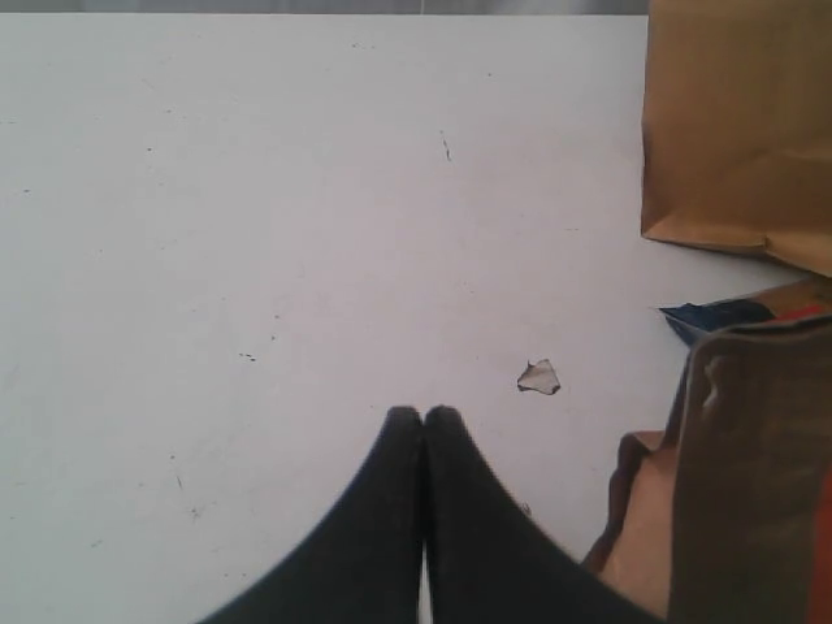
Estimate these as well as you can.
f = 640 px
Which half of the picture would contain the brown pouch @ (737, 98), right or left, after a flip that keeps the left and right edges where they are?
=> Right
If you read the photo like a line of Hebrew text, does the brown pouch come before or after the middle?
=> Before
